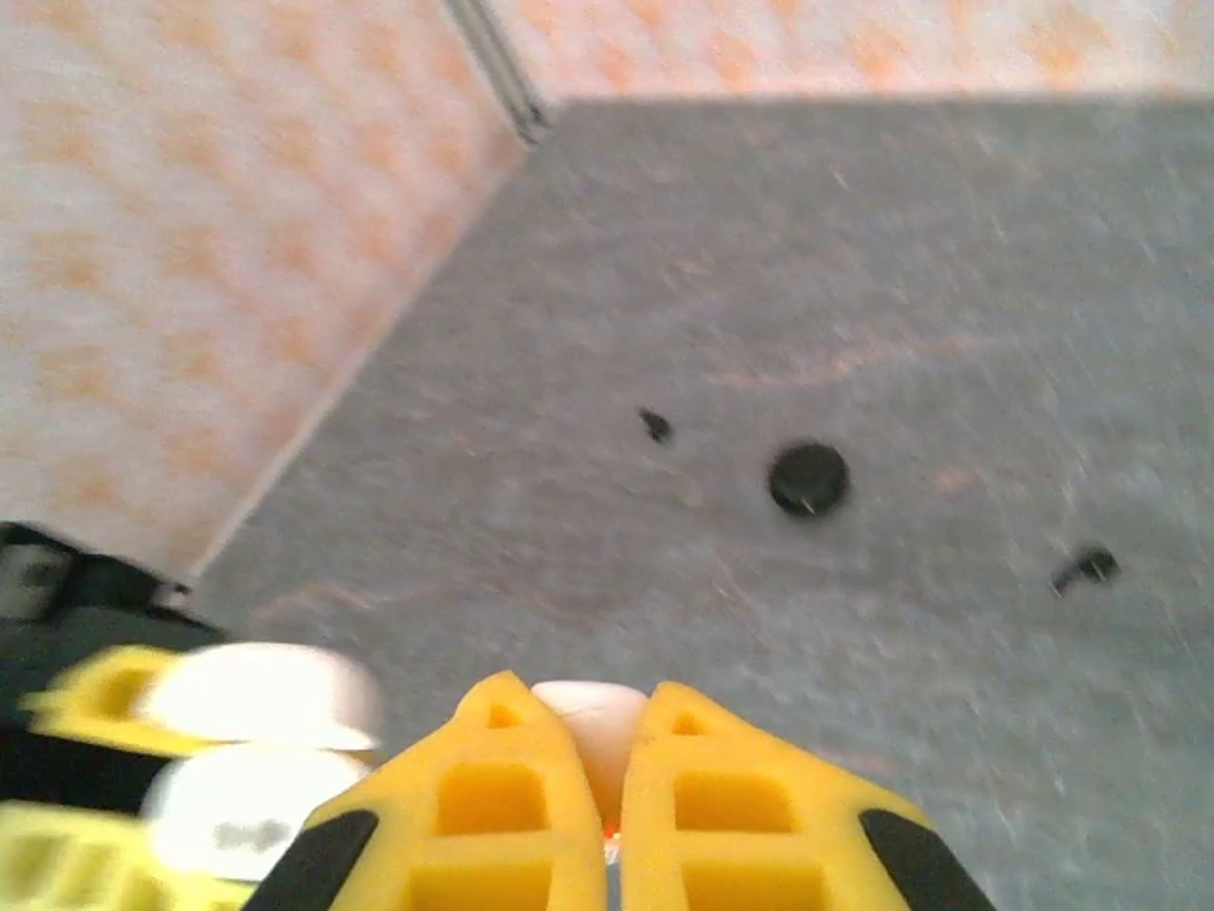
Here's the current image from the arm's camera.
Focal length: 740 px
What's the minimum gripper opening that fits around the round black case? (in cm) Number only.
4.7
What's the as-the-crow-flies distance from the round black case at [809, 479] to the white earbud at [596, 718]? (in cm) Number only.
38.8
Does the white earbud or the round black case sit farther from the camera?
round black case
